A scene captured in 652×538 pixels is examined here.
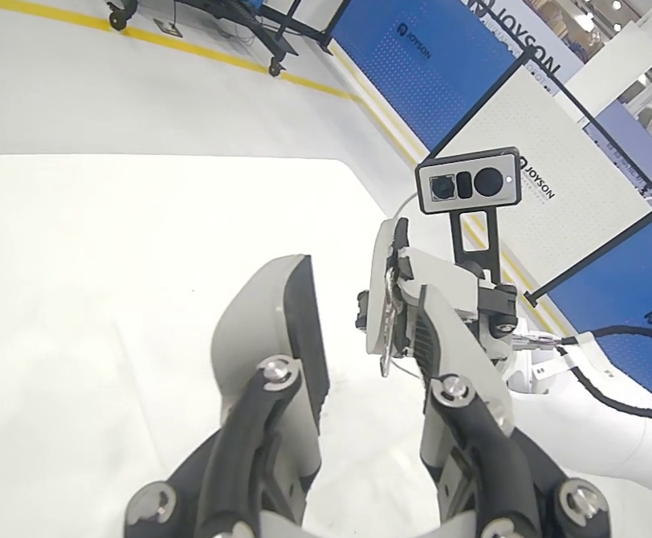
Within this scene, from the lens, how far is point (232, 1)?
93.57 inches

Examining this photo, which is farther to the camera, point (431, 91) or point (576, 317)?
point (431, 91)

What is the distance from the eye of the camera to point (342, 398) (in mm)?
423

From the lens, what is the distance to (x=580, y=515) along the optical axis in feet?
0.21

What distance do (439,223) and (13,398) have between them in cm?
280.9

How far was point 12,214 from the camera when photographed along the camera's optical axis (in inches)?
13.48

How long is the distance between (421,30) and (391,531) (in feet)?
11.45

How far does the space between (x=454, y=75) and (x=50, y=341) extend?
327.9cm

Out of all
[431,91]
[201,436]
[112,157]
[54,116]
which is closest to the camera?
[201,436]

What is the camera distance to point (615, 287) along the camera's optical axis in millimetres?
2509

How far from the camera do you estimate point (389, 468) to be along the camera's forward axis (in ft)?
1.32

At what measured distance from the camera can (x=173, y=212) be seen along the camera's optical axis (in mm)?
445

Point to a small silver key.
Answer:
(388, 324)

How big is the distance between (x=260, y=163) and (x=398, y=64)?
309.2cm

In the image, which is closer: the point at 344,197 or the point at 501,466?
the point at 501,466

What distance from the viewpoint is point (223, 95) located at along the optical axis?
6.830 feet

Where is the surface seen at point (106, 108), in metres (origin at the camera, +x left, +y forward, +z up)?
(0.813, 1.549, 0.593)

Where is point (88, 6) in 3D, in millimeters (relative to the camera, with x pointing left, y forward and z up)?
(1077, 1882, 1192)
